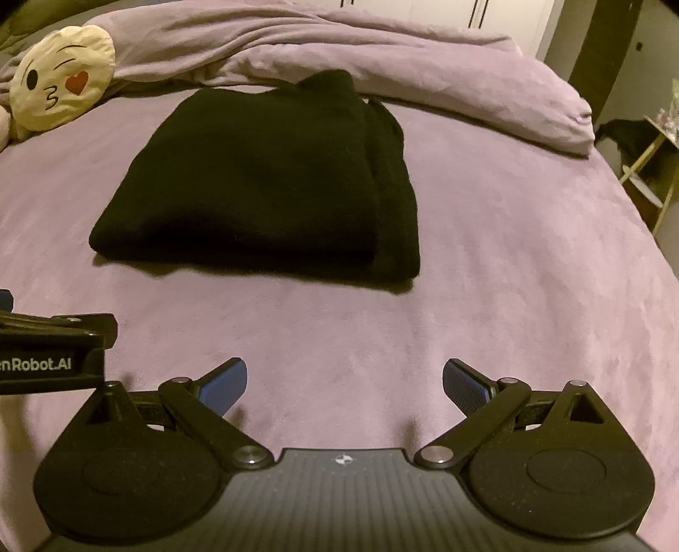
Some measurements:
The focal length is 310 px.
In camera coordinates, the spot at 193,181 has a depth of 21.6 centimeters.
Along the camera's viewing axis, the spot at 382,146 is 26.3 centimeters out.
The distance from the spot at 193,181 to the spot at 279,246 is 8.8 centimeters.
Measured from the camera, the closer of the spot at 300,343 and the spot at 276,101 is the spot at 300,343.
